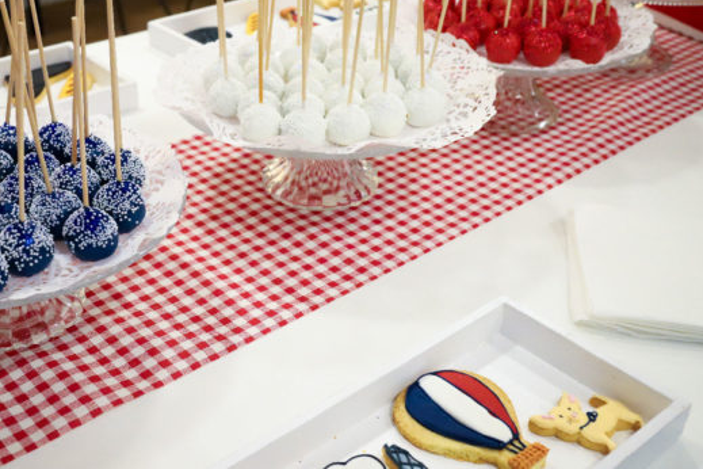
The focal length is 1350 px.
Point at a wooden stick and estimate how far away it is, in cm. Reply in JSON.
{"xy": [114, 64], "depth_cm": 85.4}
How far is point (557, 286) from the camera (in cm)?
96.5
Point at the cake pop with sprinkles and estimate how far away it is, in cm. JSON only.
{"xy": [119, 180], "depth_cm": 91.2}
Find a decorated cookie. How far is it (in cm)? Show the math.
Pixel: (587, 422)
Edges: (528, 423), (641, 422)
Size in the image = sqrt((641 - 528)**2 + (423 - 422)**2) = 113 px
Real size ~ 7.0 cm
Depth = focal length * real size / size in the image = 1350 * 7.0 / 113 = 83.6 cm
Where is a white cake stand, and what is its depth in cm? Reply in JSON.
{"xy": [20, 296], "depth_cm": 83.1}
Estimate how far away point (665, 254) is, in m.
0.971
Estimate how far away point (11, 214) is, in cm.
88.1
